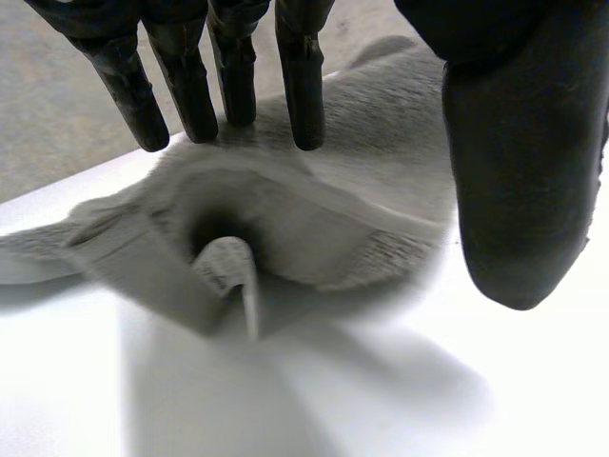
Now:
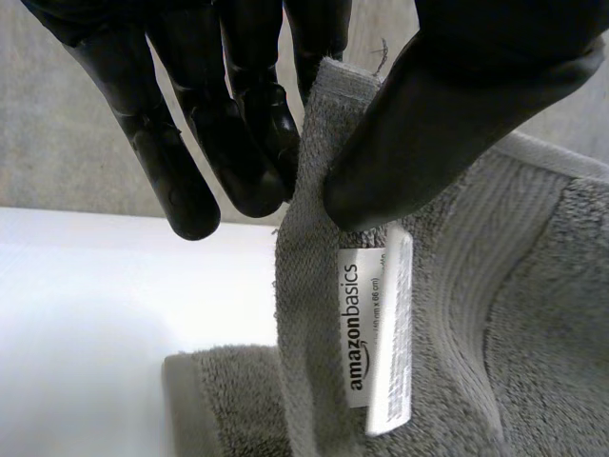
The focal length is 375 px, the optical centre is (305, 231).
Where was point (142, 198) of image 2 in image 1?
[84, 164]
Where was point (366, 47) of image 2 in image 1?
out of view
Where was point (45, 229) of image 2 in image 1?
[2, 223]
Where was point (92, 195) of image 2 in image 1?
[35, 178]
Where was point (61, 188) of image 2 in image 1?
[2, 182]
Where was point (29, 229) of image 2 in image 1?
out of view
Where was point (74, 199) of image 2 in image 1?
[20, 187]
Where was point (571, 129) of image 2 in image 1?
out of view
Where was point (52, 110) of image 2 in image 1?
out of view
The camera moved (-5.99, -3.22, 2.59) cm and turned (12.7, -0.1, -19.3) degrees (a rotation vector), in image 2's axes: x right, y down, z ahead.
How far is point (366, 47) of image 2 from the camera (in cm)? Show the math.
Match in image 1: out of view, so can't triangulate
Estimated depth ≈ 64.7 cm
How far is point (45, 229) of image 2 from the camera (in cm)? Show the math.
Match in image 1: (2, 223)
Lens distortion: small
Without the rotation = (2, 223) rotated by (-12.7, 0.1, 19.3) degrees = (12, 206)
Parallax in x = 12 - 45 = -33 px
Pixels from centre = 12 - 305 = -293 px
Depth = (focal length * move right - pixels from centre * move ahead) / parallax = (375 * (-5.99) - (-293) * 2.59) / (-33) = (-2246.25 - (-758.87)) / (-33) = -1487.38 / (-33) = 45.1 cm
